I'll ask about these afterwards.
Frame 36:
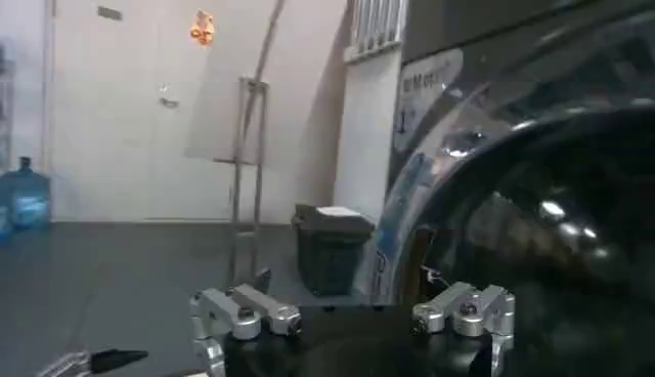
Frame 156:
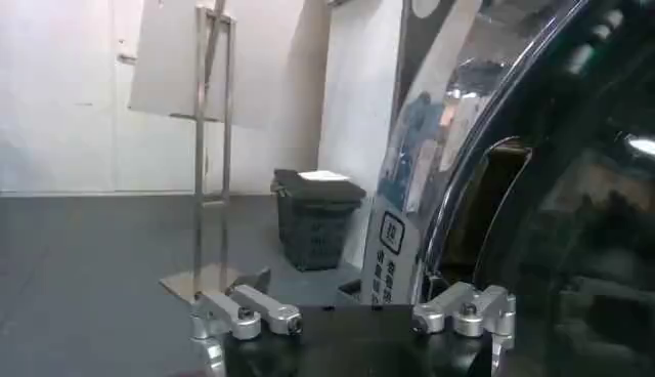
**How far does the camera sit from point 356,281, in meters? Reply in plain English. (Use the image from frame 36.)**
That's 2.00m.

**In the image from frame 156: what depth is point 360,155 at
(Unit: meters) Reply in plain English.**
It's roughly 1.73m from the lens.

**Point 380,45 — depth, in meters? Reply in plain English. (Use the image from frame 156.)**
Estimated at 1.65m.

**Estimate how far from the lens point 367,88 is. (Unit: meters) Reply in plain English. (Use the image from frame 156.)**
Maybe 1.71m.

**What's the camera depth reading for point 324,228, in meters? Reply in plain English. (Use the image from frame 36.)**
1.80m.

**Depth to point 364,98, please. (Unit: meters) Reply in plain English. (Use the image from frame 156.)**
The depth is 1.73m.

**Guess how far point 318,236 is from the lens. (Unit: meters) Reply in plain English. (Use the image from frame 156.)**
1.69m from the camera.

